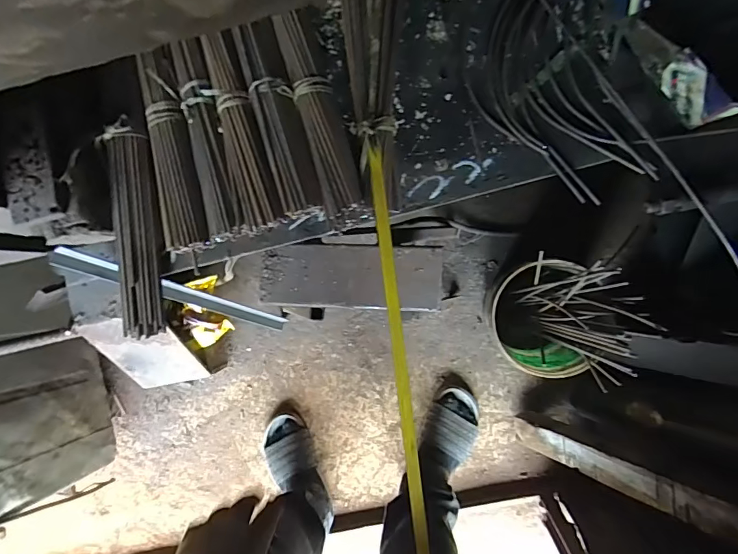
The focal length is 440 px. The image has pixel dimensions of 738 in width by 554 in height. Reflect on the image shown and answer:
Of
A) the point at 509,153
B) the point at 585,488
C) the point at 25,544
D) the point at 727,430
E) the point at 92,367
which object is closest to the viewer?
the point at 509,153

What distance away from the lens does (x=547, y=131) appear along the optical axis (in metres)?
0.532

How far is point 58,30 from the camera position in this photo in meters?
0.157

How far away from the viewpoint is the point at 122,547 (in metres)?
1.033

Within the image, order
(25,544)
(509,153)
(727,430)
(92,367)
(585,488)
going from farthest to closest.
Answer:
(25,544)
(92,367)
(585,488)
(727,430)
(509,153)

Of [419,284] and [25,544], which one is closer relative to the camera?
[419,284]

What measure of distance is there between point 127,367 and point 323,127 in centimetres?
63.7

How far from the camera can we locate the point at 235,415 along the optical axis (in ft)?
3.241

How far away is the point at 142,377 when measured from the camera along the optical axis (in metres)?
0.885

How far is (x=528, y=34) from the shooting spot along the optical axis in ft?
1.730

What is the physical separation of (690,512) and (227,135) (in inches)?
30.99

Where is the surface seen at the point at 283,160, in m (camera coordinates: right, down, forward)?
(-0.103, -0.141, 0.531)

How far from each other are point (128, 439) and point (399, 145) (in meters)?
0.934

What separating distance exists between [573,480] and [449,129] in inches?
28.23

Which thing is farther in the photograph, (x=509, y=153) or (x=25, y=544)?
(x=25, y=544)

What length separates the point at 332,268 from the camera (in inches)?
26.24

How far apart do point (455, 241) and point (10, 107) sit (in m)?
0.730

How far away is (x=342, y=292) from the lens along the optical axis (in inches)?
26.13

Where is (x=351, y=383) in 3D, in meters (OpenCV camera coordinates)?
(-0.039, 0.230, 0.955)

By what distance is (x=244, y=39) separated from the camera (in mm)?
544

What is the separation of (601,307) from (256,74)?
0.625 m

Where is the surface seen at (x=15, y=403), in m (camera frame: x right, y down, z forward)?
(-0.623, 0.222, 0.775)

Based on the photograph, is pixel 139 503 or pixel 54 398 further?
pixel 139 503
